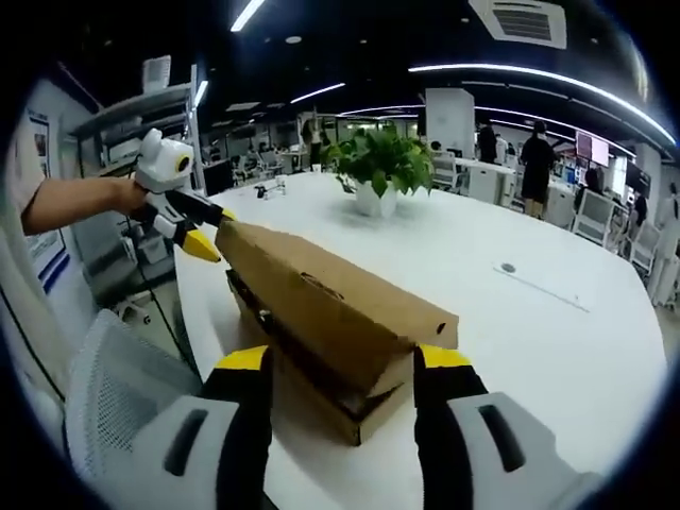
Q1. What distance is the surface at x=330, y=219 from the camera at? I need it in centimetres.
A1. 74.4 centimetres

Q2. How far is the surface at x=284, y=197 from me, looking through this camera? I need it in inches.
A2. 42.7 inches

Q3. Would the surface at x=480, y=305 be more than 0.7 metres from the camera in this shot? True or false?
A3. false

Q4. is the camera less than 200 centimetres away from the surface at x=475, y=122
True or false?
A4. false

